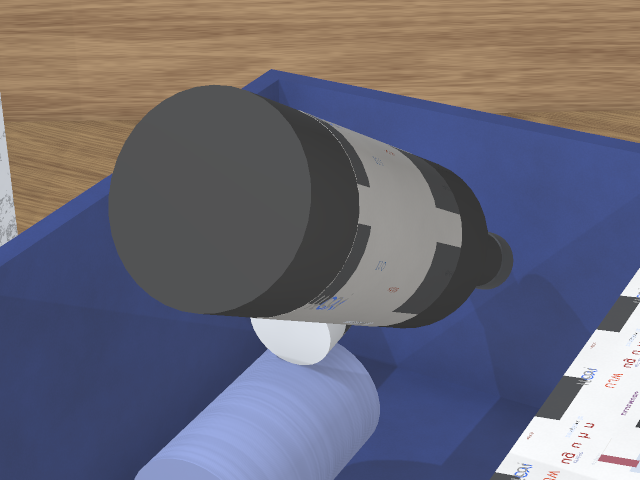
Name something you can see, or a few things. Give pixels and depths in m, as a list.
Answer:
- bottle [293,218]: 0.462 m

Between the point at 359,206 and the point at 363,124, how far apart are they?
29.4 cm

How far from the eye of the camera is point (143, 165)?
0.49 metres

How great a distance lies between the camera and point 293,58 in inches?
134.73

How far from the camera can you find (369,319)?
572 millimetres

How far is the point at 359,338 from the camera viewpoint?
853 mm

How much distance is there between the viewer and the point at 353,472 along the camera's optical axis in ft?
2.50

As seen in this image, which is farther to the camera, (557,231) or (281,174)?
(557,231)

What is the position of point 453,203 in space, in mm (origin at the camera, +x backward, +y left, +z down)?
(-594, -55, -15)

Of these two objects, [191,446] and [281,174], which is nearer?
[281,174]

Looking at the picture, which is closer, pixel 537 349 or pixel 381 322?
pixel 381 322

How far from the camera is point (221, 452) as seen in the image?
61.1 centimetres

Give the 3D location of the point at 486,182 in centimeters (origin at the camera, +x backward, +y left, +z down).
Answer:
(-76.3, -8.8, -3.0)

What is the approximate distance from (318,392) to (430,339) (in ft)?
0.59

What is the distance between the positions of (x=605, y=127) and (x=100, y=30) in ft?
3.98

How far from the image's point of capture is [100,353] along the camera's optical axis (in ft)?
2.31

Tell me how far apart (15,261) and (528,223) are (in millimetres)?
278

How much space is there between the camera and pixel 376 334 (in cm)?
84.5
